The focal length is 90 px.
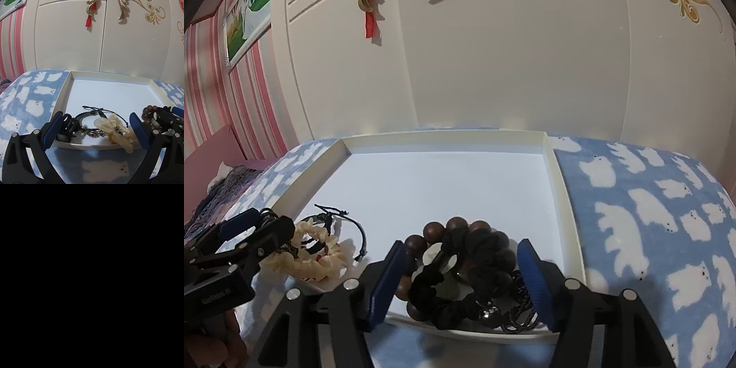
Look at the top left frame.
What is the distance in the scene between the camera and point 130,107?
21.6cm

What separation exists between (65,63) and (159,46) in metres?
0.492

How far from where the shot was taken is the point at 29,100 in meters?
0.199

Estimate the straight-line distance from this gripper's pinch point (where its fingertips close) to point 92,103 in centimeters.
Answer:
9.0

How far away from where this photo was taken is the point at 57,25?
26.6 cm

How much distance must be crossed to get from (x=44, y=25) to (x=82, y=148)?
44.8cm

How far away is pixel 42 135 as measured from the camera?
0.208 feet

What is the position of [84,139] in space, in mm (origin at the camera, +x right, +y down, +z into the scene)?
(-14, 87, 140)

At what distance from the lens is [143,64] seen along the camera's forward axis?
0.369 m

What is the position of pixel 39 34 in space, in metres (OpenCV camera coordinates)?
(-0.240, -0.256, 0.278)

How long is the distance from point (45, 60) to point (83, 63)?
0.608ft

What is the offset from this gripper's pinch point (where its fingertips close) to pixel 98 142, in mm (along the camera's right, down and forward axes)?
(5, 59, 7)

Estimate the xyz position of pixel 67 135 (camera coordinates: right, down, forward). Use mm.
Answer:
(-36, 64, 114)

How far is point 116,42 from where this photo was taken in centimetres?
31.5

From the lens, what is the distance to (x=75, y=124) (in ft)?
0.403

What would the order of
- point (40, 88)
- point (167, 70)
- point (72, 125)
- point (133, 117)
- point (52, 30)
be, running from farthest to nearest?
point (167, 70) > point (52, 30) > point (40, 88) > point (72, 125) > point (133, 117)

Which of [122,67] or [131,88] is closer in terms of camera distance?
[131,88]

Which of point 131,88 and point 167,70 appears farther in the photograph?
point 167,70

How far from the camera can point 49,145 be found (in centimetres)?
6.6

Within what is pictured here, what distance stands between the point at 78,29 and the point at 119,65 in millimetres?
241

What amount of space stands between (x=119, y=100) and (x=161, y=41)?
415 mm

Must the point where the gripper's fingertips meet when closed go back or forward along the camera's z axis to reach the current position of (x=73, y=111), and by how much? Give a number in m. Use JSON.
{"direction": "forward", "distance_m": 0.063}

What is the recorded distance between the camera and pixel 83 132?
15.3 cm

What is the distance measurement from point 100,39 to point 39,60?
0.300m

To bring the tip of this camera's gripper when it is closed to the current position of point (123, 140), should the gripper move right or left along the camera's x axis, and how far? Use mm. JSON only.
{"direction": "right", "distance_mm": 34}

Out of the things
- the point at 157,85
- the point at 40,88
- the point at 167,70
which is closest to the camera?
the point at 40,88

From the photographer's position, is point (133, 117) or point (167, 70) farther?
point (167, 70)
